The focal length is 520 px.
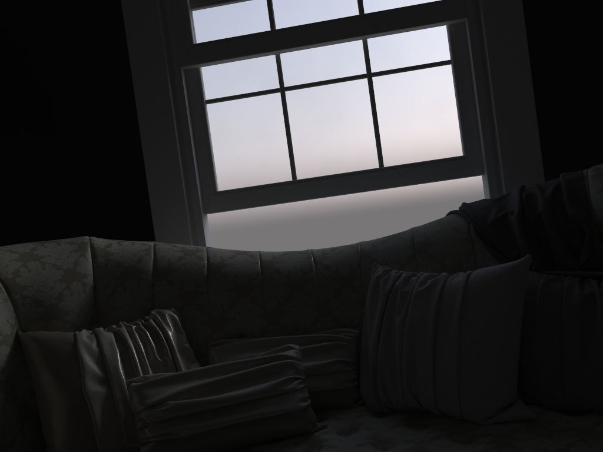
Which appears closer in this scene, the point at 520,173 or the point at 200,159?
the point at 520,173

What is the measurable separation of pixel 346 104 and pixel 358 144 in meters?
0.20

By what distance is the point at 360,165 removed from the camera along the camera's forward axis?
2.54 m

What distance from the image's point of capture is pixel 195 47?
252 centimetres

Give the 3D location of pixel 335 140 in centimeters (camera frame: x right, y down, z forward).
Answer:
(17, -47, 255)

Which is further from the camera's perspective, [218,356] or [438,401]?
[218,356]

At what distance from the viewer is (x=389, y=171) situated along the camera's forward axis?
2.50 metres

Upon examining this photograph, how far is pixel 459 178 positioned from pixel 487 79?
1.53 ft

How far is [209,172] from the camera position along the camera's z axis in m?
2.59

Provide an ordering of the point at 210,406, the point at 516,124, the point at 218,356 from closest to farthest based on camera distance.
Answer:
the point at 210,406, the point at 218,356, the point at 516,124

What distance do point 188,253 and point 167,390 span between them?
0.69 meters

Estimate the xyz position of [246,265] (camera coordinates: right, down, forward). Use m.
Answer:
(-0.21, 0.11, 2.03)

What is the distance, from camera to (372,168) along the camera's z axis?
8.33 ft

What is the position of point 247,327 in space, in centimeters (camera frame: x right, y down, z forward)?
(-20, 33, 192)

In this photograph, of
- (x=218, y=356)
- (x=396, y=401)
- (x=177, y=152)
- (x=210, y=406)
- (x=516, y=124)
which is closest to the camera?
(x=210, y=406)

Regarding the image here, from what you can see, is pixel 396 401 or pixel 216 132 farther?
pixel 216 132

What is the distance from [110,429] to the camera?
1.52 metres

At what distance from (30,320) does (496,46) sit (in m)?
2.20

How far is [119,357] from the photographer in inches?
64.8

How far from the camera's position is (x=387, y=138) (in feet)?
8.28

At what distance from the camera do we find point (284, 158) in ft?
8.46

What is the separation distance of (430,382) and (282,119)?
154 centimetres

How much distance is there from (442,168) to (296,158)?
27.7 inches
